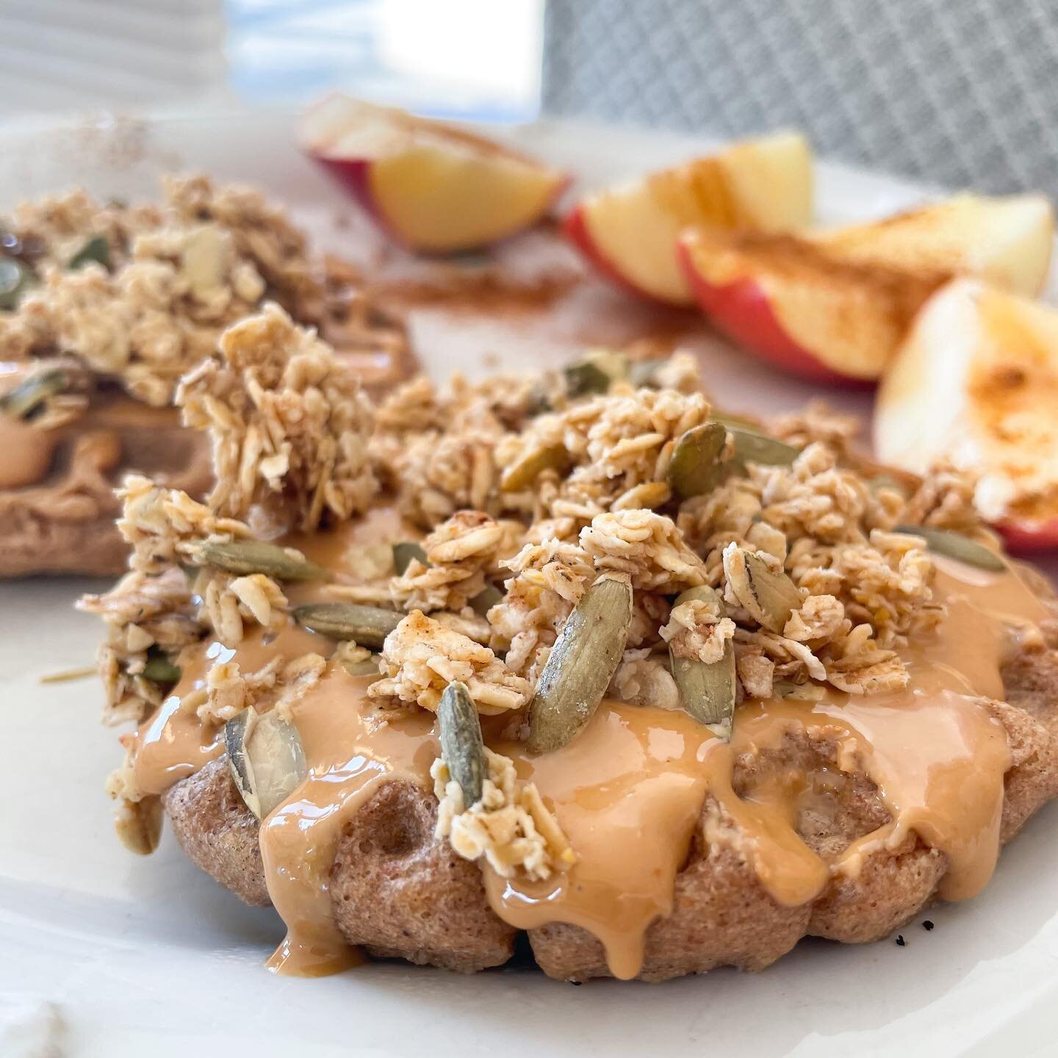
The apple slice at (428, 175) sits 14.6 inches from the camera.
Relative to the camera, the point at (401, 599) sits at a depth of 8.2 inches.
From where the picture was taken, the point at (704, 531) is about 8.2 inches away.
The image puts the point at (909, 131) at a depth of 15.9 inches.
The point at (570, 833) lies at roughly 7.3 inches from the camera.
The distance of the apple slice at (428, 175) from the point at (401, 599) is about 7.2 inches.
